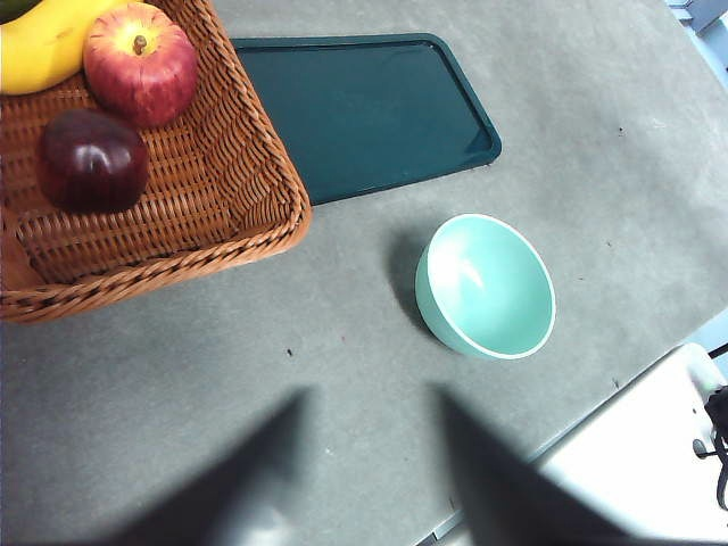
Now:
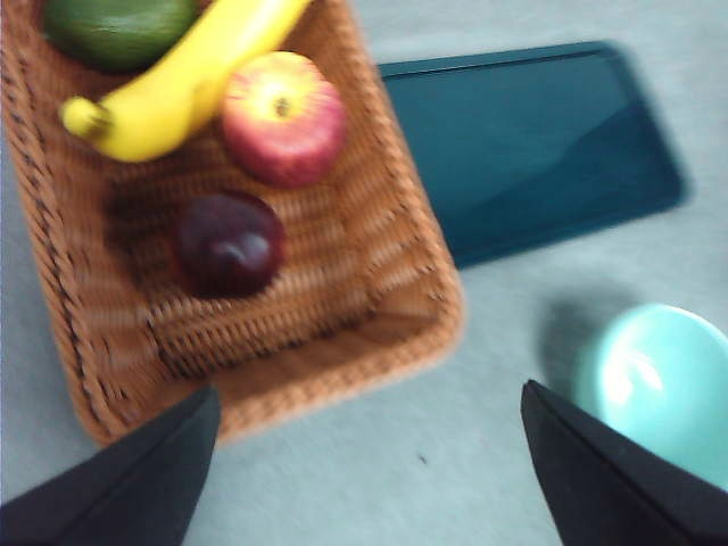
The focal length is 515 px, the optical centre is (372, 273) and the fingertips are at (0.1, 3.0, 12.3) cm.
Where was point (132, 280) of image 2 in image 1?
[3, 202]
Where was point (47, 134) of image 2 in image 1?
out of view
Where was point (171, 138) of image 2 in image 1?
[39, 73]
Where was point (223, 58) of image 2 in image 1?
[85, 10]
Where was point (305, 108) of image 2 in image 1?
[159, 45]
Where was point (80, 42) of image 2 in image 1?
out of view
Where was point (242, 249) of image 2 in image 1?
[107, 153]
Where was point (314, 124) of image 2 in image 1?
[167, 57]
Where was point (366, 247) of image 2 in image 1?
[224, 175]
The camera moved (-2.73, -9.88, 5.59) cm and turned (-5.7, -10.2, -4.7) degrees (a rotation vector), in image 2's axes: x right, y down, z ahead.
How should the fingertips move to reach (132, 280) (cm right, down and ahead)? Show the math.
Match in image 1: (3, 202)
Lens distortion: small
Without the rotation = (3, 202) rotated by (5.7, 10.2, 4.7) degrees = (130, 134)
Parallax in y = 134 − 280 = -146 px
Pixels from centre = 134 − 273 = -139 px
Depth = (focal length × move down − pixels from centre × move ahead) ÷ parallax = (515 × (-9.88) − (-139) × 5.59) ÷ (-146) = (-5088.2 − (-777.01)) ÷ (-146) = -4311.19 ÷ (-146) = 29.5 cm
Right of the camera = (x − centre x) × depth ÷ focal length = (132 − 372) × 29.5 ÷ 515 = -13.7 cm
Down from the camera = (y − centre y) × depth ÷ focal length = (280 − 273) × 29.5 ÷ 515 = 0.4 cm
Offset = (right, down, depth) − fingertips = (-13.7, 0.4, 29.5) − (0.1, 3.0, 12.3) = (-13.8, -2.6, 17.2) cm
Between the fingers? no
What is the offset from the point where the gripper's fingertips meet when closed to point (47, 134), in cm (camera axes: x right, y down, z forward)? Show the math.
Match in image 1: out of view, so can't triangulate
Depth by eye ≈ 25.6 cm
Right of the camera = (x − centre x) × depth ÷ focal length = (47 − 372) × 25.6 ÷ 515 = -16.2 cm
Down from the camera = (y − centre y) × depth ÷ focal length = (134 − 273) × 25.6 ÷ 515 = -6.9 cm
Offset = (right, down, depth) − fingertips = (-16.2, -6.9, 25.6) − (0.1, 3.0, 12.3) = (-16.3, -9.9, 13.3) cm
Between the fingers? no
